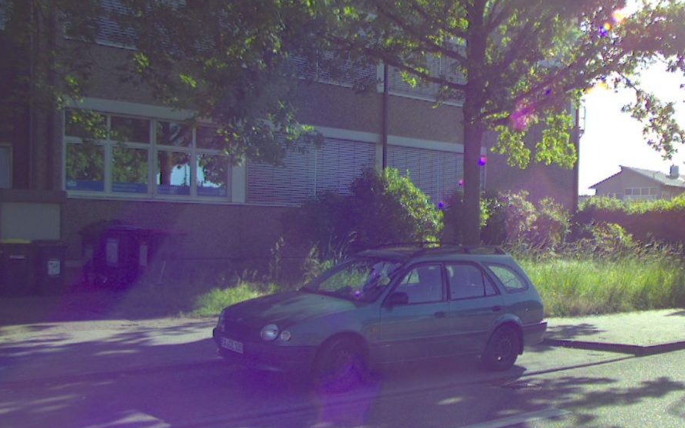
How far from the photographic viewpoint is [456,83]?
55.4 ft

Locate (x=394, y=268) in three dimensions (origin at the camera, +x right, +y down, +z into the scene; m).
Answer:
(0.66, 0.66, 9.60)

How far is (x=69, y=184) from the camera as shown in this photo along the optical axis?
19583 mm

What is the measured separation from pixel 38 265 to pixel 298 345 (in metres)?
9.69

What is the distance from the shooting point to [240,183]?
22.4 meters

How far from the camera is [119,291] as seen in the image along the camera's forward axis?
570 inches

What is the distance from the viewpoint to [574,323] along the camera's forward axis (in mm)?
12629

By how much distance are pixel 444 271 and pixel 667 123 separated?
1225 centimetres

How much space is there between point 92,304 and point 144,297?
83cm

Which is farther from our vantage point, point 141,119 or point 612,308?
point 141,119

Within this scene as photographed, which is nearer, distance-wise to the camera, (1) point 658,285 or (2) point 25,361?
(2) point 25,361

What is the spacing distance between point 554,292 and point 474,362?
6.33 m

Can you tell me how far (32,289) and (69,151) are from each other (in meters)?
8.58

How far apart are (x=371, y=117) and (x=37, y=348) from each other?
17.2 metres

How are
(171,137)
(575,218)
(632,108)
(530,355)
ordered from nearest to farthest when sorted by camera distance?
(530,355), (632,108), (171,137), (575,218)

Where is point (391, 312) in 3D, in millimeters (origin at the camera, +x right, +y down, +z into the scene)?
(525, 1004, 8071)

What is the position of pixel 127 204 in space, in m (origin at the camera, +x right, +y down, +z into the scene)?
(-5.53, -0.23, 20.26)

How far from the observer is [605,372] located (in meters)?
8.93

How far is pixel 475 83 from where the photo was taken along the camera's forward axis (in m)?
16.6

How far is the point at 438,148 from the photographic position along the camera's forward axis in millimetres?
26975

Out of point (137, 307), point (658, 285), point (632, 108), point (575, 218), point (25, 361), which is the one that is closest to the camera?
point (25, 361)

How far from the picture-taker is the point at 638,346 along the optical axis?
425 inches

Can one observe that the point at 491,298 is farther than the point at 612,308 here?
No
